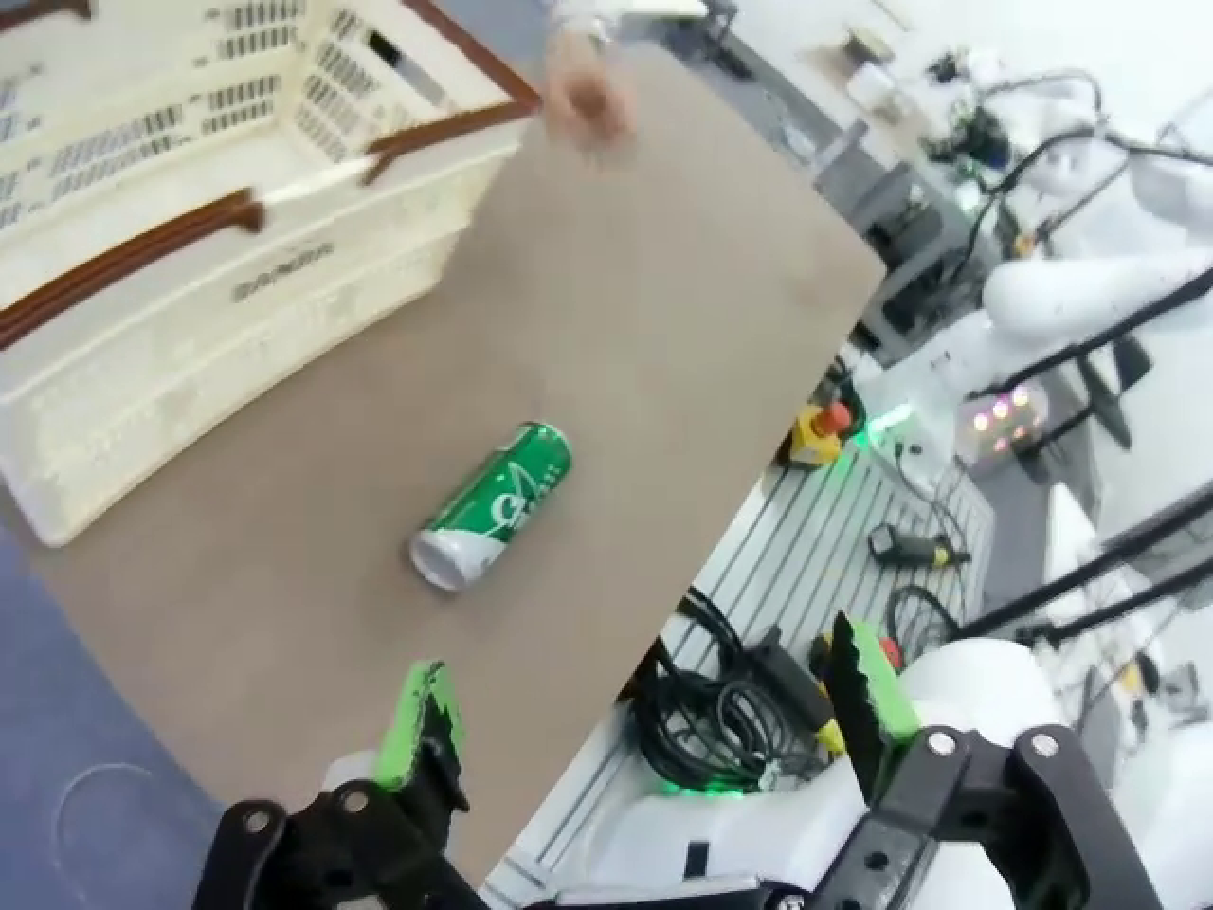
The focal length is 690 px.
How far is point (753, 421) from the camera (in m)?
0.70
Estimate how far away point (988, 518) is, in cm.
117.6
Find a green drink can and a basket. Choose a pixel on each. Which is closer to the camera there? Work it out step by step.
Green drink can: pixel (461, 541), depth ≈ 41.9 cm
Basket: pixel (234, 156), depth ≈ 50.9 cm
Depths: 41.9 < 50.9
Answer: green drink can
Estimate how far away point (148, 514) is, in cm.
36.7
